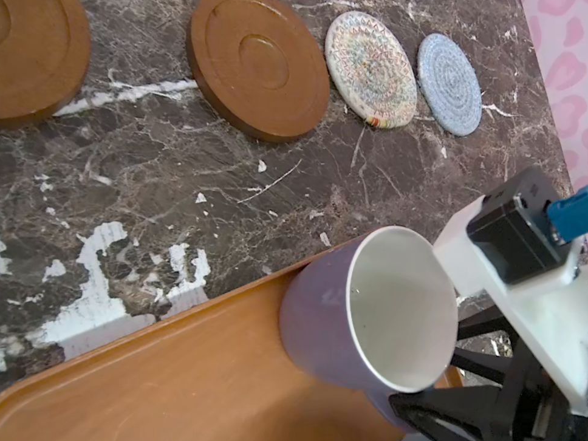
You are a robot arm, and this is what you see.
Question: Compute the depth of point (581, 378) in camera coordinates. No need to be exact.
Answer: 15 centimeters.

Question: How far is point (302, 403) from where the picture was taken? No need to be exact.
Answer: 27 centimeters.

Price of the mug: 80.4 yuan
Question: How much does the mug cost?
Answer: 80.4 yuan

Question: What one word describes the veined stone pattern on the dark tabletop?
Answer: Marbled

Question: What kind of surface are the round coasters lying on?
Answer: A dark marble-look surface

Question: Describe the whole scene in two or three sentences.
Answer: A black gripper is at a light purple mug with a white interior, which is over an orange-brown tray. Beyond the tray, two round brown discs and two round woven coasters lie in a row on a dark marbled surface. A pink patterned material shows in the upper right corner.

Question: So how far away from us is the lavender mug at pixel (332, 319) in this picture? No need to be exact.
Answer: 21 centimeters.

